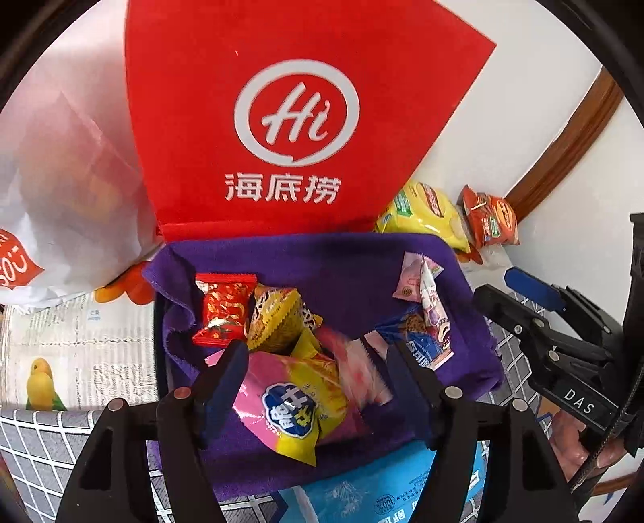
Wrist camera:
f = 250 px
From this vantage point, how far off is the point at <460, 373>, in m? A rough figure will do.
I'd estimate 0.24 m.
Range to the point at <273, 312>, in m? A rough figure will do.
0.16 m from the camera.
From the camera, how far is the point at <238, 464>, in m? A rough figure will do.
Close to 0.14 m.
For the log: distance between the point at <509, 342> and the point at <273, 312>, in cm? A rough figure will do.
Roughly 35 cm.
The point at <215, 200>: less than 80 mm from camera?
no
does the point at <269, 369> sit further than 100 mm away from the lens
yes
